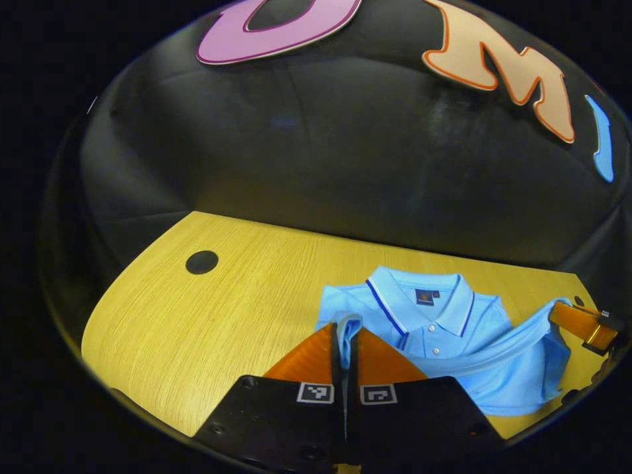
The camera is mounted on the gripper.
### How far is the point at column 433, row 149 from me, looking through this camera (mm)? Return JSON.
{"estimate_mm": 221}

### If you measured straight from the point at column 303, row 86 to the point at column 386, row 372 with a ruler, what would you get (mm)? Return JSON.
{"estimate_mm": 327}

### Estimate how far from the lens the point at column 369, row 205 is. Measure in mm. Return JSON.
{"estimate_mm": 292}

### Would you say the point at column 303, row 86 sits under 400 mm away from the camera? Return JSON.
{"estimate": true}

### what is distance between the point at column 278, row 184 and the point at column 369, row 205
Measure in mm. Return JSON.
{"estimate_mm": 139}

